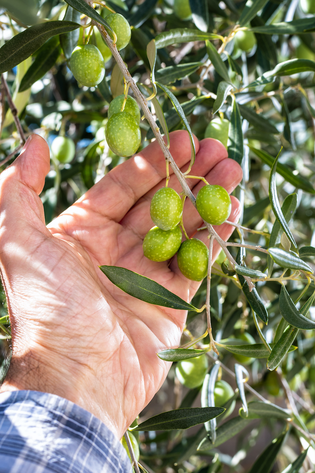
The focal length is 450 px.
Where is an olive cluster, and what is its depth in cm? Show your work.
Location: (172, 231)
Endpoints: (165, 260), (209, 184)
Span in pixels = √((209 − 165)² + (260 − 184)²) = 88 px
Physical span ≈ 5.1 cm
Depth = focal length × physical span / span in pixels = 450 × 5.1 / 88 = 26.1 cm
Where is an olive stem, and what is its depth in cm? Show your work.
Location: (208, 296)
Endpoints: (210, 236), (217, 354)
Span in pixels = √((217 − 210)² + (354 − 236)²) = 118 px
Physical span ≈ 6.8 cm
Depth = focal length × physical span / span in pixels = 450 × 6.8 / 118 = 25.9 cm
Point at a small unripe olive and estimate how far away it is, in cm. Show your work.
Location: (123, 134)
Endpoints: (119, 111), (127, 155)
Span in pixels = √((127 − 119)² + (155 − 111)²) = 45 px
Physical span ≈ 2.4 cm
Depth = focal length × physical span / span in pixels = 450 × 2.4 / 45 = 24.0 cm
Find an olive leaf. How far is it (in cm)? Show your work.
Location: (144, 288)
Endpoints: (99, 267), (197, 309)
Span in pixels = √((197 − 99)² + (309 − 267)²) = 107 px
Physical span ≈ 5.9 cm
Depth = focal length × physical span / span in pixels = 450 × 5.9 / 107 = 24.8 cm
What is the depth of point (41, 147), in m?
0.263
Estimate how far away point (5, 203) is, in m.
0.252
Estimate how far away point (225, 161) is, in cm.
31.2
